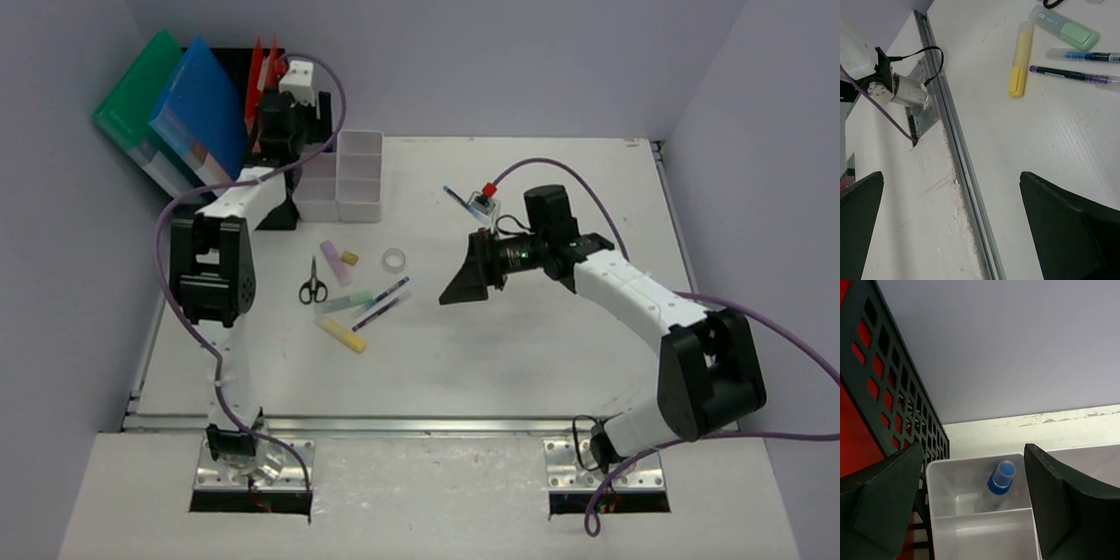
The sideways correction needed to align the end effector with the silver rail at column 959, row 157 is 14 mm to the right.
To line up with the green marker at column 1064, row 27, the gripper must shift right.
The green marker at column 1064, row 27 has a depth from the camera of 297 mm.
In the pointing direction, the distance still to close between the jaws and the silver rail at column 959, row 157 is 188 mm.
